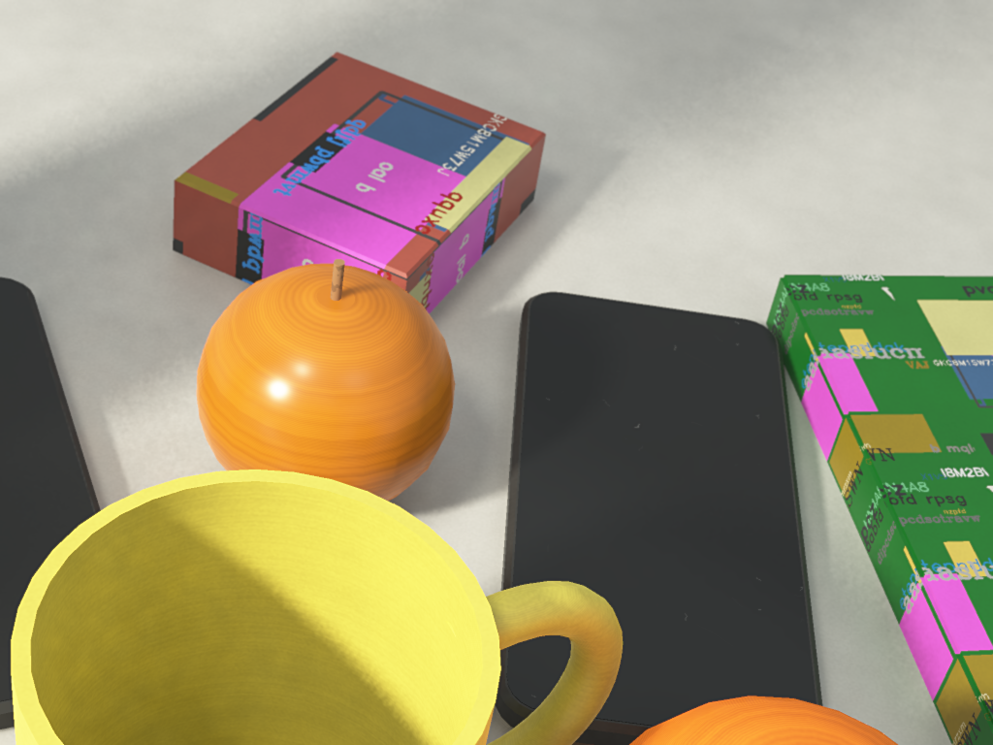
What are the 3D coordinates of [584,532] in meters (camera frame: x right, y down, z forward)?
(0.021, 0.039, 0.415)

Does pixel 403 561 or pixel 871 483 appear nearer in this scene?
pixel 403 561

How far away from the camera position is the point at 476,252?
1.638 ft

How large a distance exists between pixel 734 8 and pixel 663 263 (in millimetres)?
172

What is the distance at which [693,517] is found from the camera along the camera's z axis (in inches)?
16.68

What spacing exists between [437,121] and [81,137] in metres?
0.110

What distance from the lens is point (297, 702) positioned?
13.69 inches

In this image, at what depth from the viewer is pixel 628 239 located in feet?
1.719

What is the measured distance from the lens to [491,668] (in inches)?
11.12

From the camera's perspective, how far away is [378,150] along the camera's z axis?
1.623 feet

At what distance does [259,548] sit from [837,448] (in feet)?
0.621

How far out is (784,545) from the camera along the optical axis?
0.421m

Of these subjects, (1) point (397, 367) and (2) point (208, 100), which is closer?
(1) point (397, 367)

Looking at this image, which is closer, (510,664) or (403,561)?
(403,561)

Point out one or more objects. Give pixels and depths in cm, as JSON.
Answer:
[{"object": "phone", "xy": [657, 507], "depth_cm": 42.4}]

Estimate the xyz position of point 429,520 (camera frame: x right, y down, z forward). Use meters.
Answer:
(-0.017, 0.036, 0.422)

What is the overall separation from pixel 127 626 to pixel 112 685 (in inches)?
0.58

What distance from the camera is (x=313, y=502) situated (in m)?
0.311
